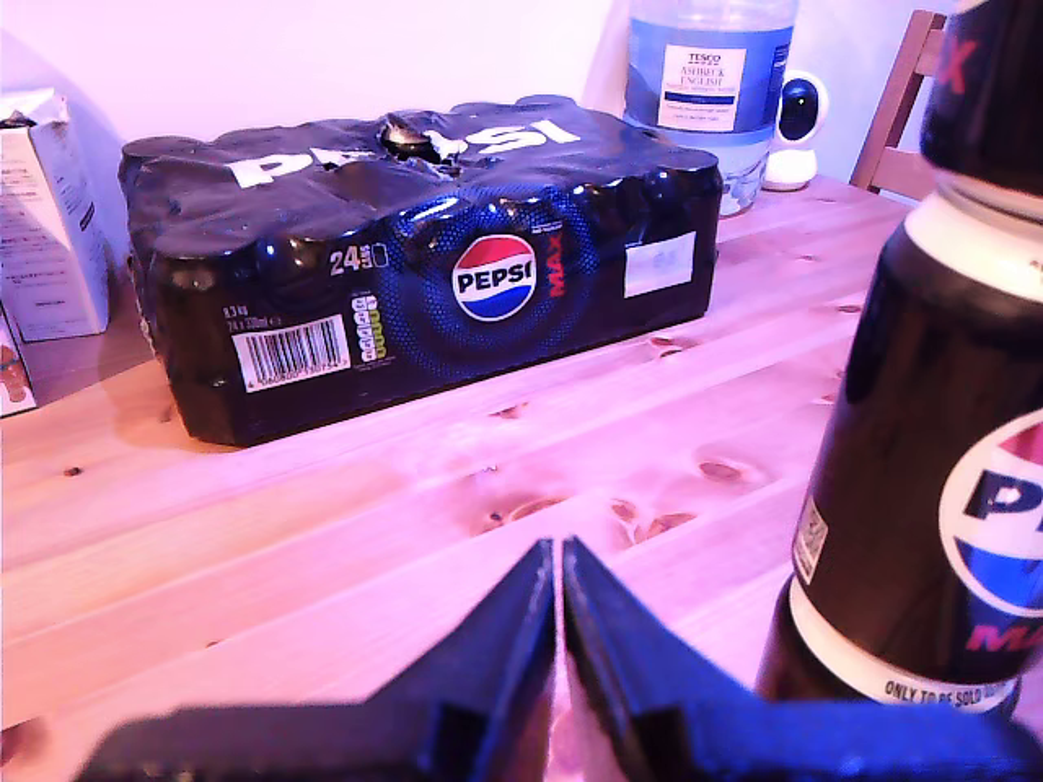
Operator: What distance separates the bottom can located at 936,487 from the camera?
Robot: The depth is 6.1in.
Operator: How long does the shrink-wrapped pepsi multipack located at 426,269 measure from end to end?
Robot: Estimated 15.1in.
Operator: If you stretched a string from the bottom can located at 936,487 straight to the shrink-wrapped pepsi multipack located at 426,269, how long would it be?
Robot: About 13.3in, straight-line.
